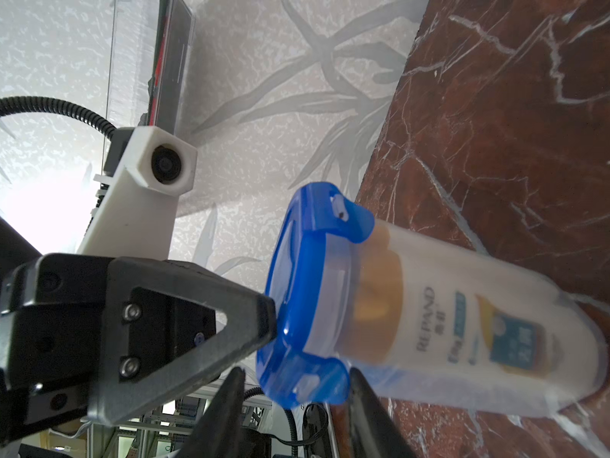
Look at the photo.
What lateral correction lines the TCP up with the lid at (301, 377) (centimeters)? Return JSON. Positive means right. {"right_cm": 0.3}
